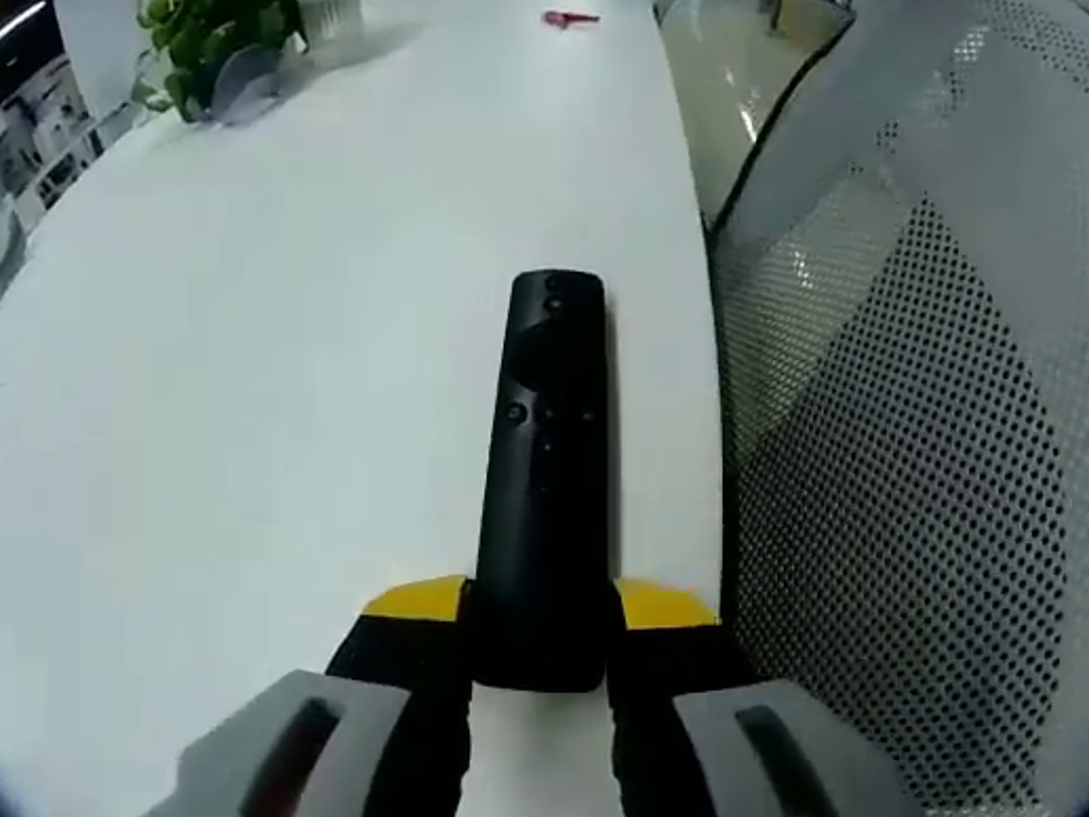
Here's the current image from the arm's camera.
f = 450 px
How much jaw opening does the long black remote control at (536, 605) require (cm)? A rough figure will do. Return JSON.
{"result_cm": 4}
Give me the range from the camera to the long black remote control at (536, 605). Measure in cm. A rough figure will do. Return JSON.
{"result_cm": 10}
